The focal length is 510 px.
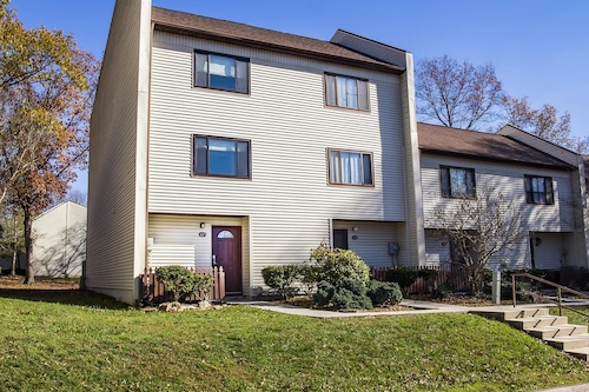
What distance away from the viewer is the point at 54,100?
2702 centimetres

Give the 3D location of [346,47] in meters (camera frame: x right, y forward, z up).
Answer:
(2.22, 22.11, 6.31)

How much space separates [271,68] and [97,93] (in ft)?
36.3

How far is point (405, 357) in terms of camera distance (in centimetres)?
862

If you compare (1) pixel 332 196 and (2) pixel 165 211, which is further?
(1) pixel 332 196

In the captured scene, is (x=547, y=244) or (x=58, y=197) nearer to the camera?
(x=547, y=244)

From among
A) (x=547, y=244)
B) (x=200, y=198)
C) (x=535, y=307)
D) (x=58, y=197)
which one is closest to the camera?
(x=535, y=307)

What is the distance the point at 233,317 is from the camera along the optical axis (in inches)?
434

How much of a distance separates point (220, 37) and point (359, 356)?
1192 centimetres

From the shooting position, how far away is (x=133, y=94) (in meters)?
15.3

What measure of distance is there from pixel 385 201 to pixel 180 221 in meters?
7.56

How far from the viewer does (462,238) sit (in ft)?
55.5

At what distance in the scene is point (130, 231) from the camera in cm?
1433

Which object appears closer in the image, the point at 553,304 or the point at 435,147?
the point at 553,304

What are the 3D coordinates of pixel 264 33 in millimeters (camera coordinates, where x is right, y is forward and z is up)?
(-1147, 19693, 6170)

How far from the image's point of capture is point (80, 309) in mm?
12269

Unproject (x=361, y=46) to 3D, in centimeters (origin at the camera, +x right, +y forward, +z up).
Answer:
(275, 2149, 618)

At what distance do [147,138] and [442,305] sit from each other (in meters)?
9.51

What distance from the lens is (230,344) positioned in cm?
813

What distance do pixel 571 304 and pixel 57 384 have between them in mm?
13960

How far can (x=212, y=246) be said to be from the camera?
16.3 metres

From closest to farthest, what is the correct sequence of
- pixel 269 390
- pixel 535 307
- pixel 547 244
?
pixel 269 390 < pixel 535 307 < pixel 547 244

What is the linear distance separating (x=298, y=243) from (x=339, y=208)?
2.02m
